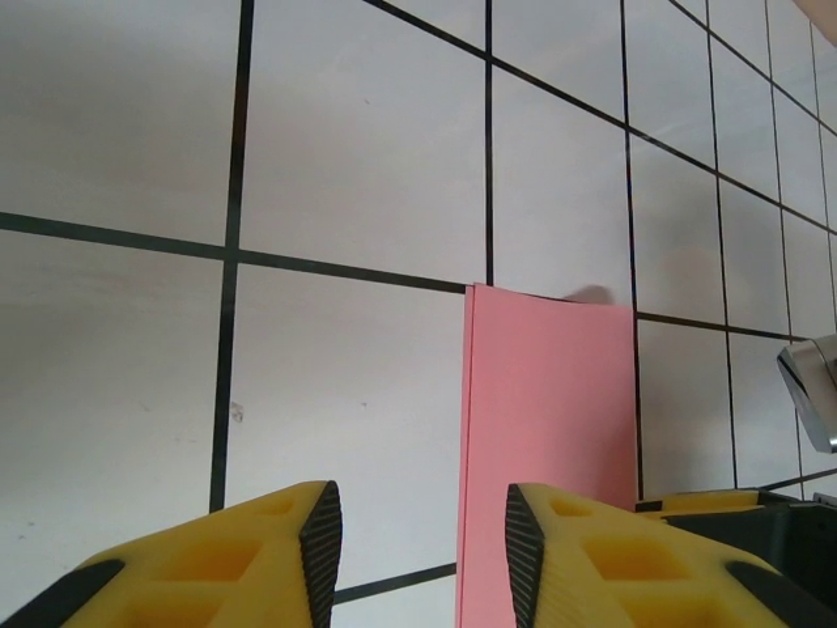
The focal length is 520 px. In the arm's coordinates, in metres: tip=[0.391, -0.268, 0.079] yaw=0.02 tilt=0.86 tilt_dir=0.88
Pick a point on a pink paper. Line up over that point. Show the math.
Pink paper: at (547, 386)
Spot straight below the gripper: (276, 463)
Gap right in the picture: about 0.116 m
Gap up in the picture: about 0.024 m
Picture right, in the arm's axes = (cos(yaw), sin(yaw)) = (cos(0.02), sin(0.02)) = (1.000, 0.020)
Picture up, in the arm's axes = (-sin(yaw), cos(yaw)) = (-0.020, 1.000)
Move = gap right * picture right + gap up * picture up = 0.116 * (1.000, 0.020) + 0.024 * (-0.020, 1.000) = (0.116, 0.026) m
Target = tip + move = (0.391, -0.268) + (0.116, 0.026) = (0.507, -0.242) m
Distance to move = sqrt(0.116^2 + 0.026^2) = 0.119 m
Already lined up (within 0.02 m)? 0.119 >= 0.02, so no
